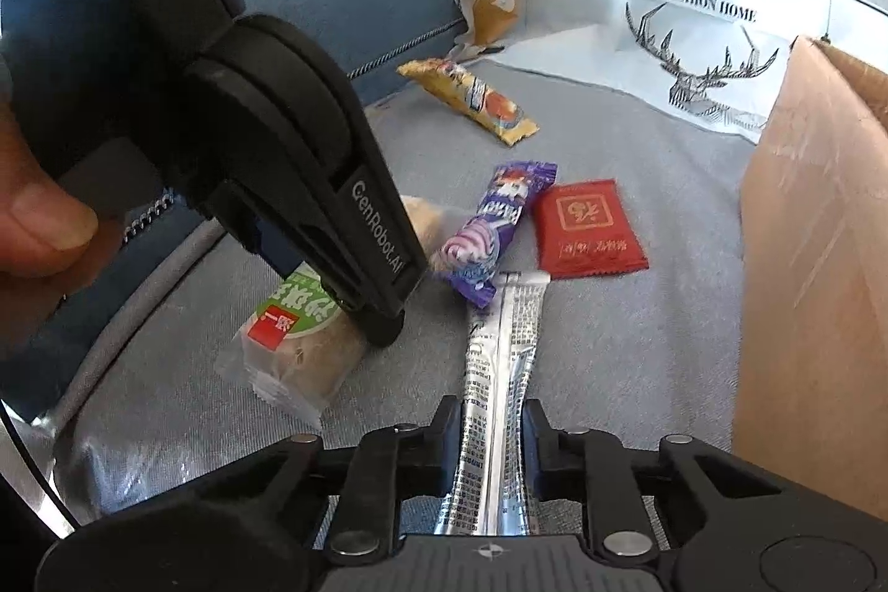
<question>How broad is the red packet at (581, 221) (metres)? Leave out the unit.</question>
<answer>0.05</answer>
<question>dist the red packet at (581, 221) to the cardboard box at (867, 375) (metres)? Leave out the unit.</question>
<answer>0.18</answer>
<question>How far off is the cardboard box at (867, 375) from whoever took this picture (metres)? Leave out the unit.</question>
<answer>0.09</answer>
